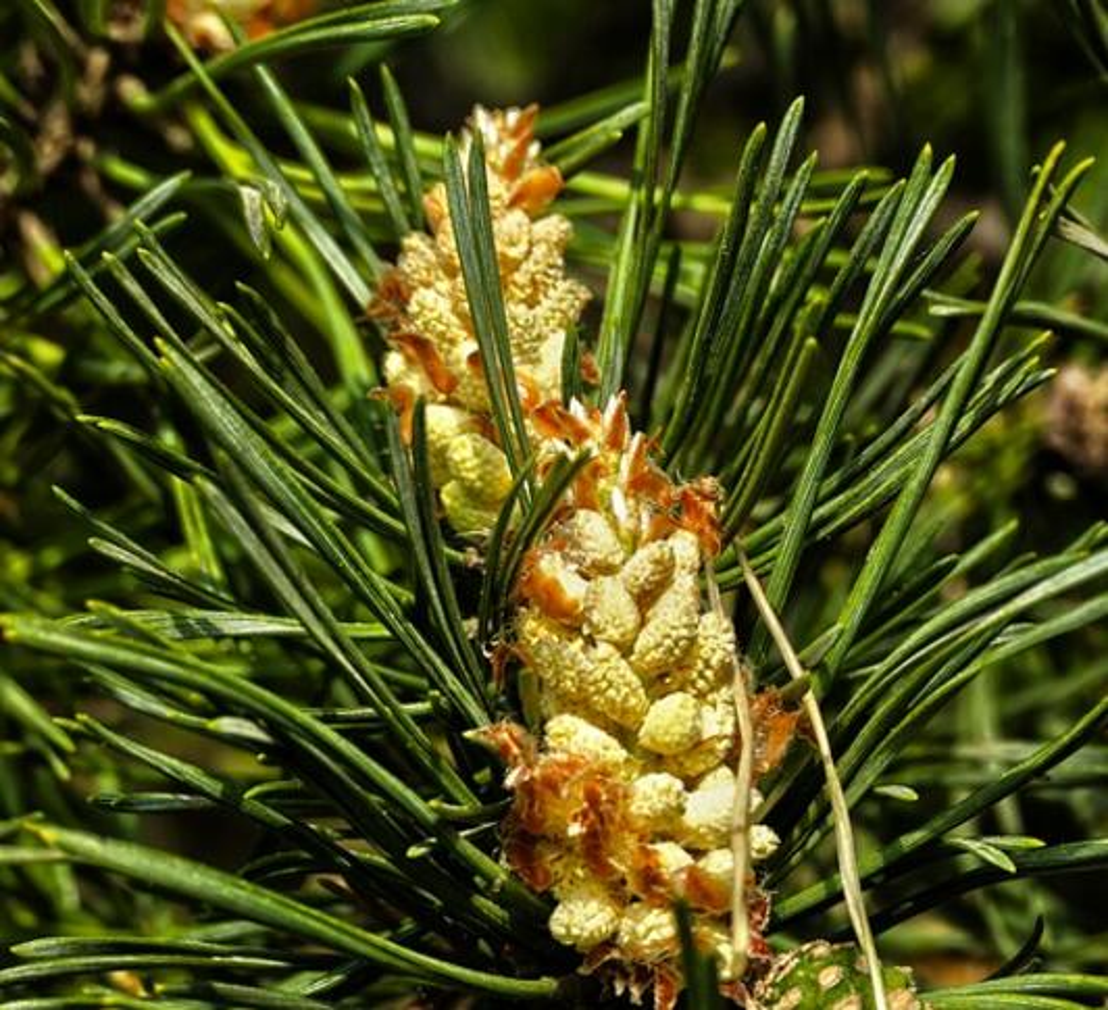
**Question:** distance camera the pine needle @ (740, 802)
(Unit: metres) Roughly is fine.
**Answer:** roughly 0.19 meters

